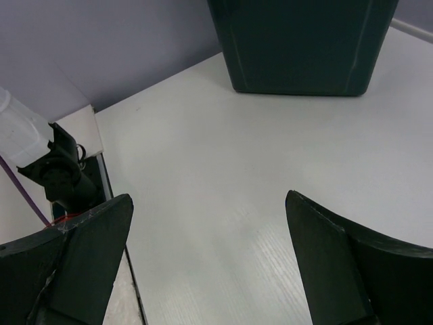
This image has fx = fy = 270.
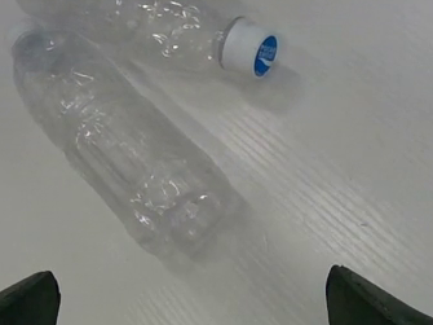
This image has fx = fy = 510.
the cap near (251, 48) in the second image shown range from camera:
0.297 m
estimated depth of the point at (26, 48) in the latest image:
0.356 m
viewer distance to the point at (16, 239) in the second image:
0.364 m
